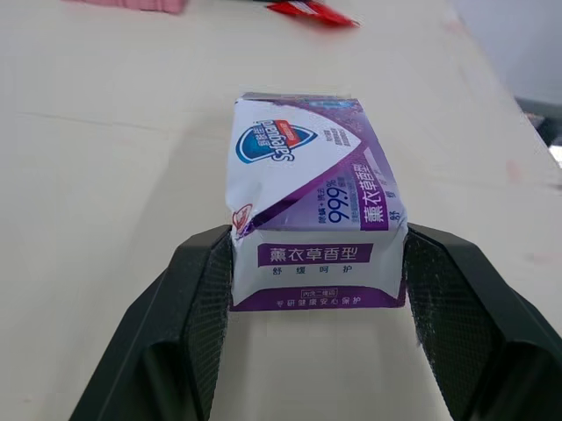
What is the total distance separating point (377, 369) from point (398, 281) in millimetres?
26

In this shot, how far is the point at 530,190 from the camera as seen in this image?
0.526 feet

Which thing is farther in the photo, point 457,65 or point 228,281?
point 457,65

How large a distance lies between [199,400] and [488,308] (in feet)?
0.18

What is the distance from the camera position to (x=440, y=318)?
75mm

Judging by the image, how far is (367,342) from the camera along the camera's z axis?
0.10m

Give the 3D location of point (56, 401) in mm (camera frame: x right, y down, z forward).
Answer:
(-55, 46, 83)

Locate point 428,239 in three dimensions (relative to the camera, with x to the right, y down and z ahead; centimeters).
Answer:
(3.5, 0.7, 8.3)

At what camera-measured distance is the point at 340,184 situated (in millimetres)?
95

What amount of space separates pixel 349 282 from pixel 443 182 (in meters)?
0.09

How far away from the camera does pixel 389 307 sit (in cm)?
9.8

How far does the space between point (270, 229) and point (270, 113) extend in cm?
5.9

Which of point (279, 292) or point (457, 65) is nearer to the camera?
point (279, 292)

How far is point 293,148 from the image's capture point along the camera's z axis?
10.7 centimetres

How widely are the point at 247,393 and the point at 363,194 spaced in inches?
2.44

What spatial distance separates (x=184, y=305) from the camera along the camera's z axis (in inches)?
2.46

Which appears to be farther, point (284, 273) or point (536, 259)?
point (536, 259)

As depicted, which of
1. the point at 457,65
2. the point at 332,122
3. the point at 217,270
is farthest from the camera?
the point at 457,65

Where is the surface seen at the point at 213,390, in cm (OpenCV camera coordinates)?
(-1.5, 3.9, 7.4)

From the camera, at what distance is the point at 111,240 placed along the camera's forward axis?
11.6 cm

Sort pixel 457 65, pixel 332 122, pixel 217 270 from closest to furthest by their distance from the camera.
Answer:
1. pixel 217 270
2. pixel 332 122
3. pixel 457 65

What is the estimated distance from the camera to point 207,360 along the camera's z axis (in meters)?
0.07
